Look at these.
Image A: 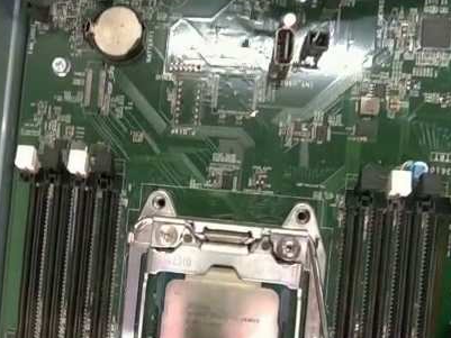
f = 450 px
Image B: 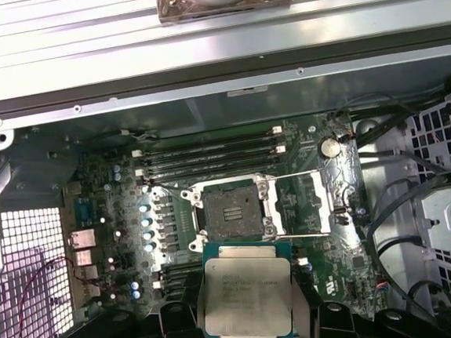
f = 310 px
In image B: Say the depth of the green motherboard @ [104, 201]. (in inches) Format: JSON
{"estimate_in": 13.2}
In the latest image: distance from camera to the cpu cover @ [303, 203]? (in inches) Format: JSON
{"estimate_in": 12.9}
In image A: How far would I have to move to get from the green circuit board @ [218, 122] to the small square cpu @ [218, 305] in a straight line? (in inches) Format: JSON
{"estimate_in": 2.8}
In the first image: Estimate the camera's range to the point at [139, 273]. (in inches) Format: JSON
{"estimate_in": 6.7}
